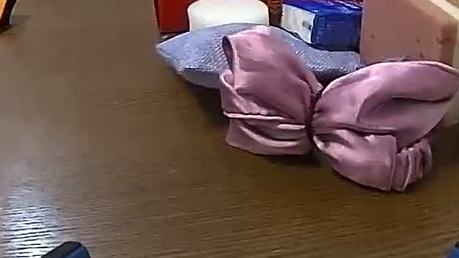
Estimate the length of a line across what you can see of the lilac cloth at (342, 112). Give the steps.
Physical span ~ 10.5 cm
Edge pixels: (222, 87), (432, 131)
Span in pixels = sqrt((432 - 222)**2 + (131 - 87)**2) = 215 px
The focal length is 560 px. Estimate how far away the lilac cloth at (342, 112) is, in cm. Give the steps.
Distance from the camera = focal length * physical span / span in pixels = 560 * 10.5 / 215 = 27.3 cm
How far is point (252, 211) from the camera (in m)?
0.252
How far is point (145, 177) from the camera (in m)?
0.272
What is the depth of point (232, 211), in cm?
25.2
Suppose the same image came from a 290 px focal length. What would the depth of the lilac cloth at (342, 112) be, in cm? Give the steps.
Distance from the camera = focal length * physical span / span in pixels = 290 * 10.5 / 215 = 14.2 cm
